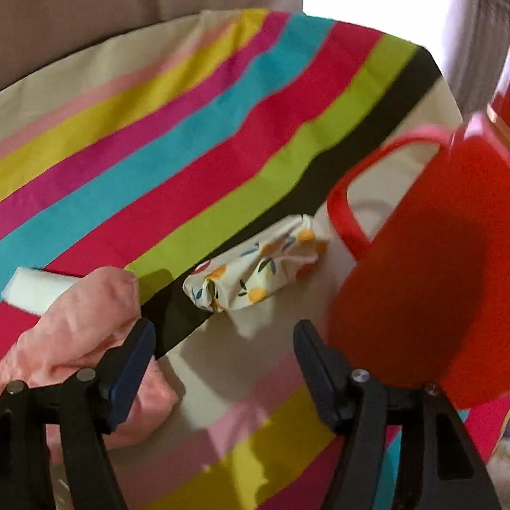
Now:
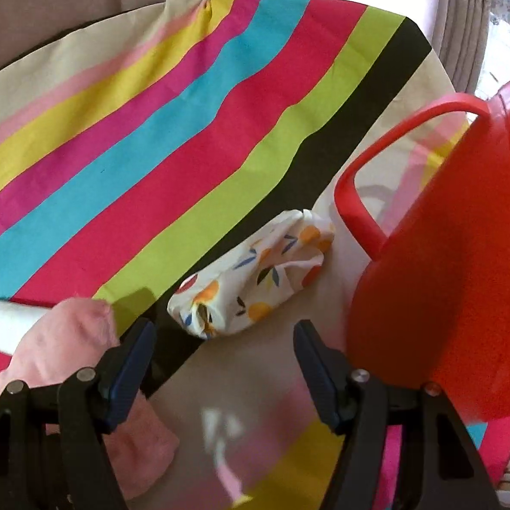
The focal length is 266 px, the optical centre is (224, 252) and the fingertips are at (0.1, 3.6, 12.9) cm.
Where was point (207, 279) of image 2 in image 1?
[217, 264]
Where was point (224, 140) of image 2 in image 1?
[244, 150]
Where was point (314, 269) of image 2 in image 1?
[308, 265]
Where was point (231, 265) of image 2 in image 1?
[237, 255]
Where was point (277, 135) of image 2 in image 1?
[291, 148]
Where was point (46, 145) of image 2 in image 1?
[85, 138]
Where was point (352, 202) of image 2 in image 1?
[343, 211]
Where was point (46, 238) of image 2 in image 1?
[78, 221]
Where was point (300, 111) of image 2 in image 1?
[315, 129]
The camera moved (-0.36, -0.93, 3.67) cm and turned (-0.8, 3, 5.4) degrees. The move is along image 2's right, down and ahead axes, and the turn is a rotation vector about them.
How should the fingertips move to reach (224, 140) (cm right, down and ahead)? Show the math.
In image 1: (244, 150)
Lens distortion: small
Without the rotation = (244, 150) rotated by (0.8, -3, -5.4) degrees = (220, 145)
Parallax in y = 145 - 140 = 5 px, too small to triangulate
Depth by eye ~ 25.7 cm
Right of the camera ~ 0.0 cm
Down from the camera ~ -11.6 cm
Offset = (right, down, depth) - fingertips = (0.0, -11.6, 25.7) - (0.1, 3.6, 12.9) = (-0.1, -15.2, 12.8) cm
Would the fingertips close on that exact spot? no
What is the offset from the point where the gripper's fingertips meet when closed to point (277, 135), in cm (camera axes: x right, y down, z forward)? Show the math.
In image 1: (291, 148)
Lens distortion: noticeable, but triangulation still works here
Without the rotation = (291, 148) rotated by (0.8, -3, -5.4) degrees = (267, 140)
Parallax in x = 267 - 277 = -10 px
Pixels from centre = 267 - 224 = 43 px
Depth = (focal length * move right - pixels from centre * move ahead) / parallax = (266 * (-0.36) - 43 * 3.67) / (-10) = (-95.76 - 157.81) / (-10) = -253.57 / (-10) = 25.4 cm
Right of the camera ~ 5.5 cm
Down from the camera ~ -12.3 cm
Offset = (right, down, depth) - fingertips = (5.5, -12.3, 25.4) - (0.1, 3.6, 12.9) = (5.4, -15.9, 12.5) cm
Would the fingertips close on that exact spot? no
